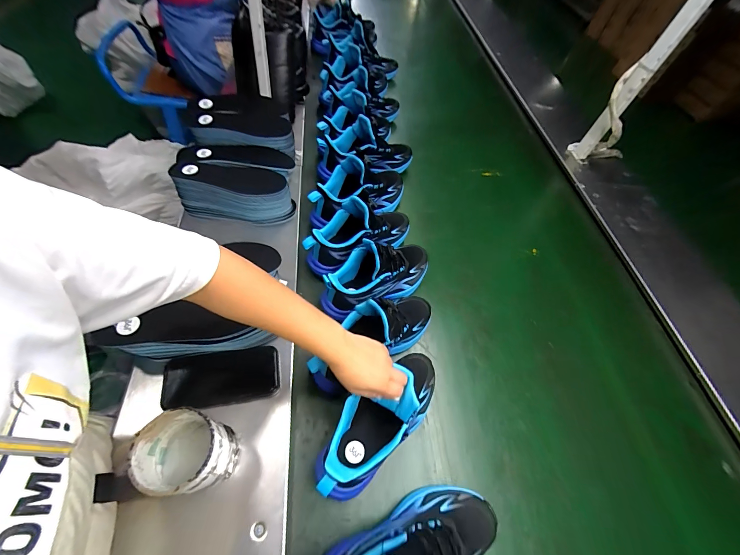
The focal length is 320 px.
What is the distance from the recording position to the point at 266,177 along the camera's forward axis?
2.042 ft

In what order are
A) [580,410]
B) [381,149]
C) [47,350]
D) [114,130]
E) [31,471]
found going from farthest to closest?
[114,130] → [381,149] → [580,410] → [47,350] → [31,471]

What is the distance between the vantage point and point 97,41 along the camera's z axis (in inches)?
48.70

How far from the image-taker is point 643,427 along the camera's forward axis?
55.8 cm

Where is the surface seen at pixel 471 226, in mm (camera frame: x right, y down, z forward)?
(253, -127, 792)

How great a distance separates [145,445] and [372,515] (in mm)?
302

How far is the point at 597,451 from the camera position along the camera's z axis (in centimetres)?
54.3

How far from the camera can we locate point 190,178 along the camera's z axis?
1.920ft

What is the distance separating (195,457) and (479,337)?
491 mm

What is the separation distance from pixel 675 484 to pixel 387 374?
54.6cm

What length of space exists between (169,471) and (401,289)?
0.433 metres

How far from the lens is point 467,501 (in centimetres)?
42.2

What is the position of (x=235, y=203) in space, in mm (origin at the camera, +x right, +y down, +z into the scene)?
(-260, -143, 614)

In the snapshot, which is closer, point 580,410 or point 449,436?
point 449,436

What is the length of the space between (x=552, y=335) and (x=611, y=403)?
0.147m

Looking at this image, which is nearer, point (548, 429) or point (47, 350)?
point (47, 350)

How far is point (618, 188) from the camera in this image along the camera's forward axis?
89.4cm

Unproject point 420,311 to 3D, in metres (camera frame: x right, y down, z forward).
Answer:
(0.092, 0.062, 0.573)

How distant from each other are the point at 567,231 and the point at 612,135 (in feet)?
1.051

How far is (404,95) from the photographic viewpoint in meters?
1.109

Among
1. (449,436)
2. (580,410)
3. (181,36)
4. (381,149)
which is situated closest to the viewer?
(449,436)

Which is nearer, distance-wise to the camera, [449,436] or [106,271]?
[106,271]

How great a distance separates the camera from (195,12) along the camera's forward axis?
0.940m
